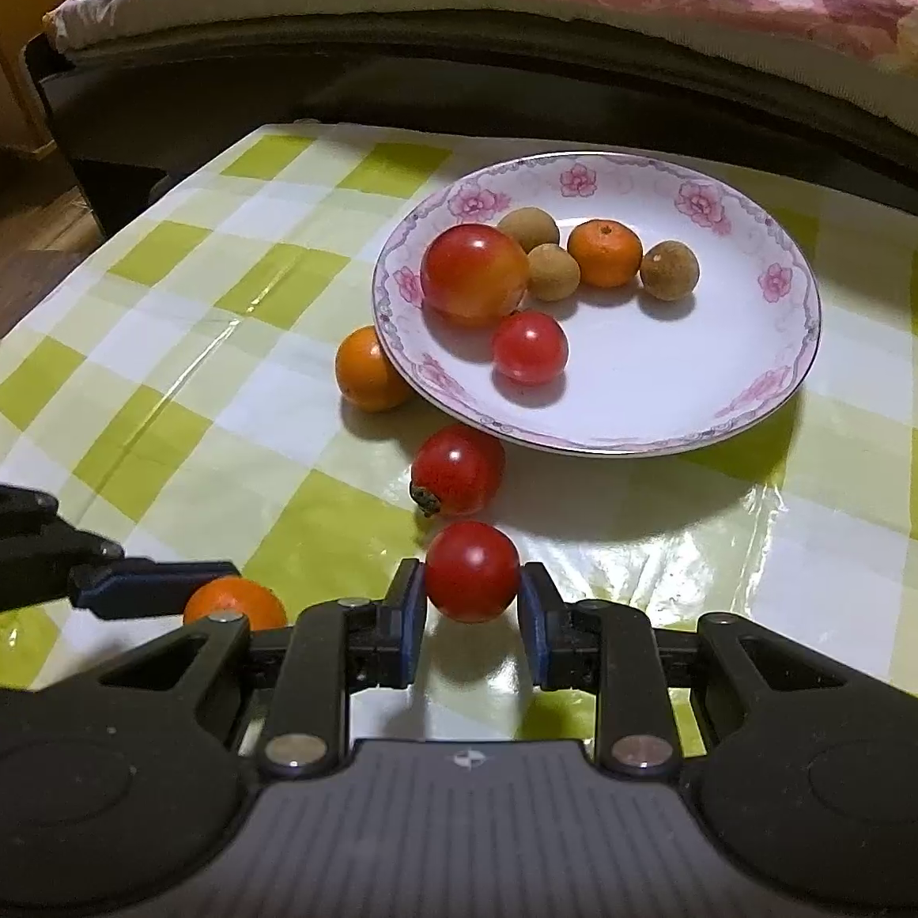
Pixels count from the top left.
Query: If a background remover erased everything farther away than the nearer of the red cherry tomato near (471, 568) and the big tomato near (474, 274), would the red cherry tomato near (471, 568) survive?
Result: yes
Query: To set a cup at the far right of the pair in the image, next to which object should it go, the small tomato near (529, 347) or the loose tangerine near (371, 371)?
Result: the small tomato
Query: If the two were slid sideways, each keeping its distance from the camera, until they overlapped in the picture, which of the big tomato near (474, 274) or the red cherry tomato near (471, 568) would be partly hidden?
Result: the big tomato
